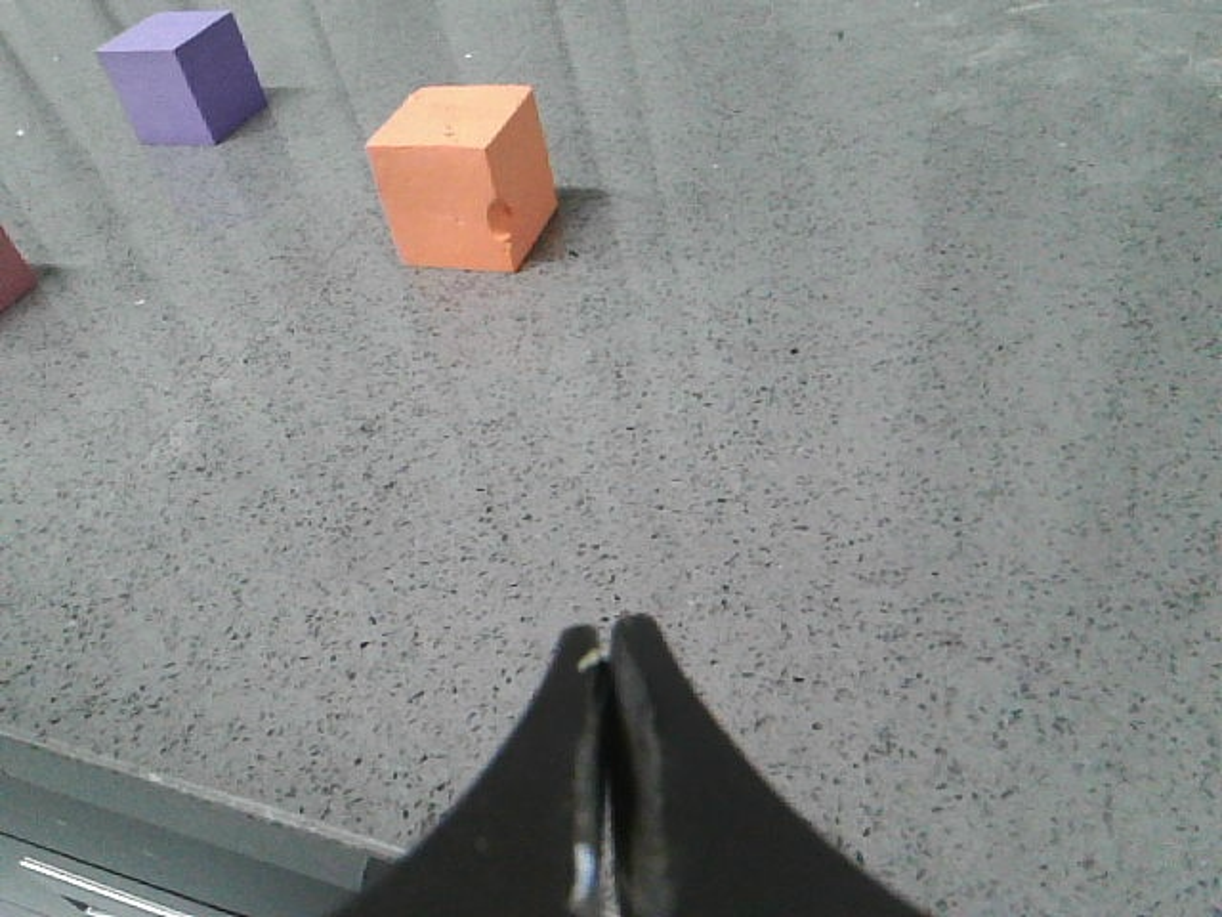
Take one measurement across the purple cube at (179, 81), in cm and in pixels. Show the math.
Physical size ~ 8.3 cm
Edges: (126, 108), (246, 48)
Size in pixels = sqrt((246 - 126)**2 + (108 - 48)**2) = 134 px
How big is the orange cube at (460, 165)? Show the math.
Physical size ~ 8.7 cm
Edges: (443, 86), (482, 267)
Size in pixels = sqrt((482 - 443)**2 + (267 - 86)**2) = 185 px
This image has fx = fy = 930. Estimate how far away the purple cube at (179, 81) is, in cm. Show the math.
Depth = focal length * physical size / size in pixels = 930 * 8.3 / 134 = 57.6 cm
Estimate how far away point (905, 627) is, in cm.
25.1
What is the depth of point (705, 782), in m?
0.078
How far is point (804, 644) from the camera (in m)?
0.252
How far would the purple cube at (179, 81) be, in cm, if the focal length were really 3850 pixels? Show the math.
Depth = focal length * physical size / size in pixels = 3850 * 8.3 / 134 = 238.5 cm
